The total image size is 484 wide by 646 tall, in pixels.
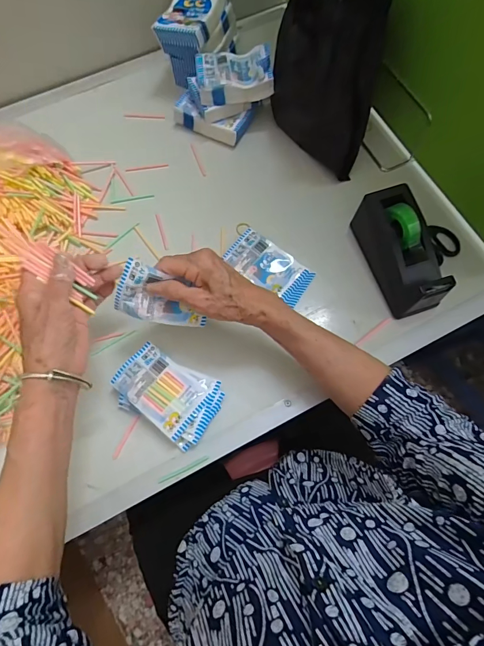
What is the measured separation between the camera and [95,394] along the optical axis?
1.436ft

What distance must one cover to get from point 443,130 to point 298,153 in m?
0.418

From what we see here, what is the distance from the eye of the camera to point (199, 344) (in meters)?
0.464

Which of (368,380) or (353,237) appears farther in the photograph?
(353,237)

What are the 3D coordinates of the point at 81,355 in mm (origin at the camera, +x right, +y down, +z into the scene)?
(-156, 32, 353)

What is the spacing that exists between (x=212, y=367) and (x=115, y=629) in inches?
33.70

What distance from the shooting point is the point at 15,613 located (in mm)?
273

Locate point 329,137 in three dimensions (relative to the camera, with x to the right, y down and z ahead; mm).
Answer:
(119, -251, 492)

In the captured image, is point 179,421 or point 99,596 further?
point 99,596

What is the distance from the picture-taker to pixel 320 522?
1.142ft

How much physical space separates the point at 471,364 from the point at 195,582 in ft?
3.397

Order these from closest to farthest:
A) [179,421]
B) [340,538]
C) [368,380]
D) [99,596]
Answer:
[340,538] → [368,380] → [179,421] → [99,596]

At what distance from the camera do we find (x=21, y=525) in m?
0.291

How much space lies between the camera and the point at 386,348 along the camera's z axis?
45.1 cm

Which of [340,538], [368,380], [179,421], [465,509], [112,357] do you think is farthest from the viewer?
[112,357]

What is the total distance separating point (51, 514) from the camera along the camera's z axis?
1.013 ft

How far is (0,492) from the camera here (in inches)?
11.54

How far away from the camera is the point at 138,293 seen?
14.94 inches

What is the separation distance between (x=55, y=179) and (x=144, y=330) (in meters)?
0.258

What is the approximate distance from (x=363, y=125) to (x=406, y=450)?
15.79 inches

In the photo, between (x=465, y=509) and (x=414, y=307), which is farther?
(x=414, y=307)

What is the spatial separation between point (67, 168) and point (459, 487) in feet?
1.961

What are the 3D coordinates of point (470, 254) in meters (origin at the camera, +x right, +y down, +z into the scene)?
(0.317, -0.096, 0.504)
